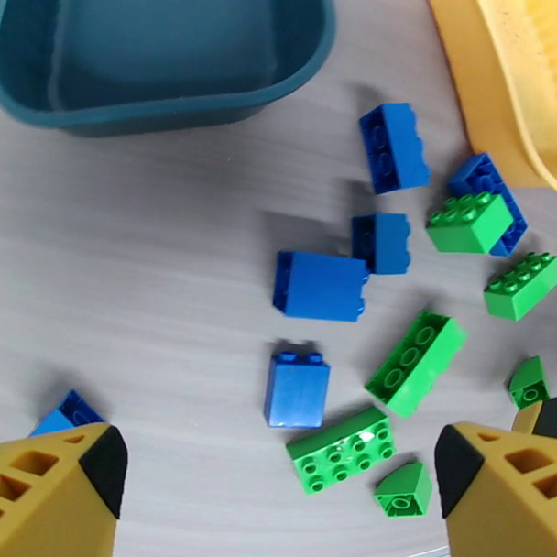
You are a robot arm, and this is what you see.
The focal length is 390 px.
[request] vertical offset, wrist-cam image, gripper line to the blue bricks
Measure in millimetres. Tell me briefly.
[reply] Just 57 mm up.
[request] How much does the wrist need to advance for the fingertips to be even with the loose legos, in millimetres? Tell me briefly.
[reply] Close to 106 mm.
[request] Tell me the along-axis distance from the gripper's tips to the blue bricks. Measure in millimetres. Tell me briefly.
[reply] Around 144 mm to go.
[request] Where's the loose legos relative to the claw, left or right? Tell me briefly.
[reply] I'd say right.
[request] Tell me the sideways offset of the blue bricks relative to the end effector. Measure in millimetres. Tell me briefly.
[reply] From here, 67 mm right.
